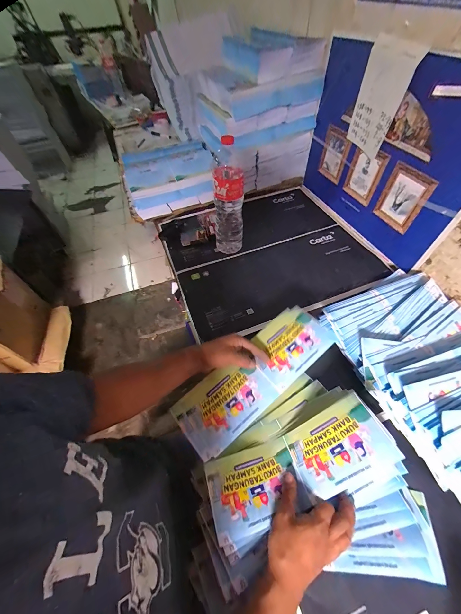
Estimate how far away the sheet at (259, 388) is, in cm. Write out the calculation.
Opposite edges: (187, 439), (316, 319)
Actual span: about 33.2 cm
Span in pixels = sqrt((316 - 187)^2 + (439 - 319)^2) = 176 px
Focal length: about 230 px
Distance from the camera = focal length * actual span / span in pixels = 230 * 33.2 / 176 = 43.4 cm
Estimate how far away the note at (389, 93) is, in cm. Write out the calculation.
Opposite edges: (404, 40), (353, 143)
Actual span: about 29.3 cm
Span in pixels = sqrt((404 - 353)^2 + (143 - 40)^2) = 115 px
Distance from the camera = focal length * actual span / span in pixels = 230 * 29.3 / 115 = 58.6 cm
